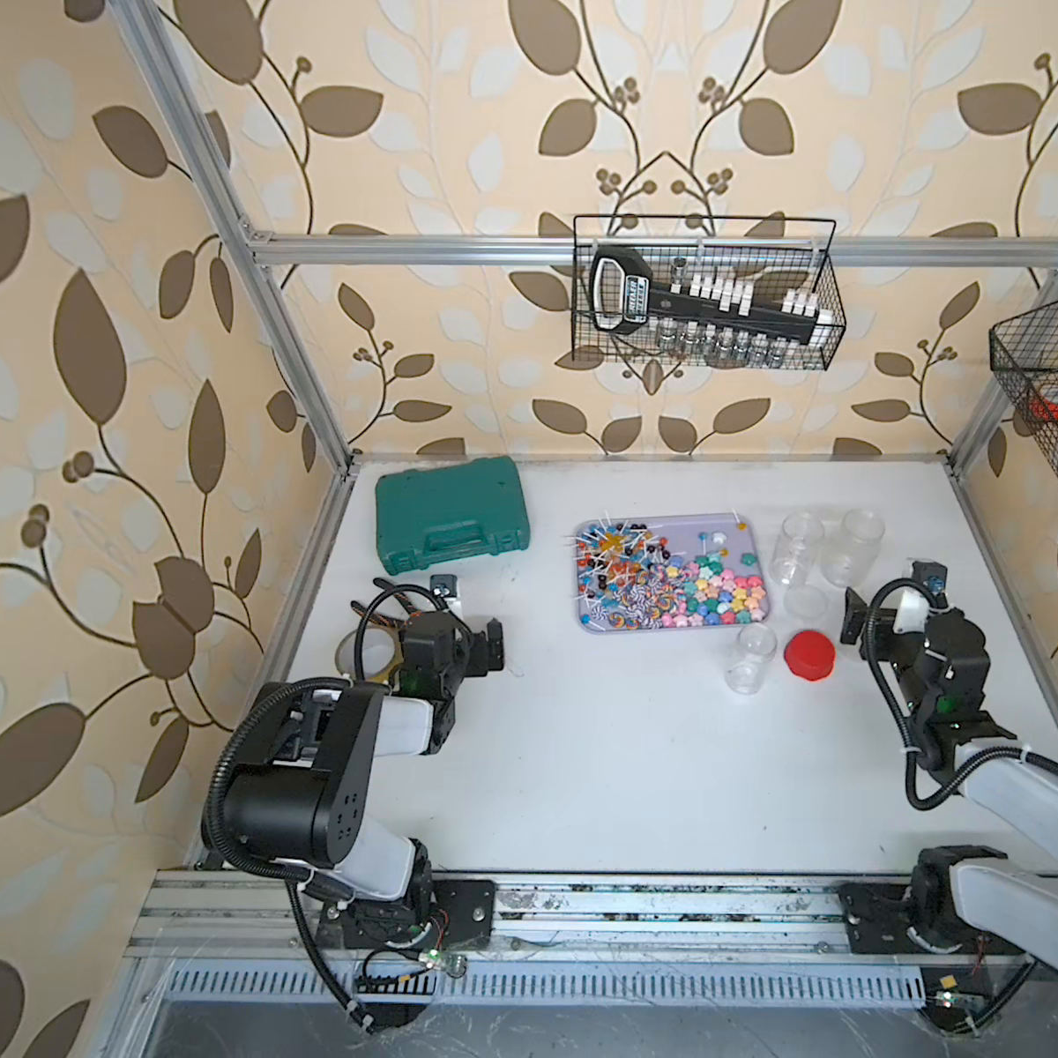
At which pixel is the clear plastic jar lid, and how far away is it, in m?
(802, 603), 1.028 m
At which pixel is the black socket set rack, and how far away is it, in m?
(623, 294), 0.873 m
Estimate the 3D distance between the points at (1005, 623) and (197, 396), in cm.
121.5
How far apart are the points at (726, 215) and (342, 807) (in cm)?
85.8
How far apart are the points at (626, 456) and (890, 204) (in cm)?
60.1
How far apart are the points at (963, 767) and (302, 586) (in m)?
1.00
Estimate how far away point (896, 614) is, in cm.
77.6
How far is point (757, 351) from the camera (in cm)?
89.3
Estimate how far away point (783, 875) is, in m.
0.79
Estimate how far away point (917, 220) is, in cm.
91.2
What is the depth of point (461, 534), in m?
1.08
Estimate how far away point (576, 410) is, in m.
1.18
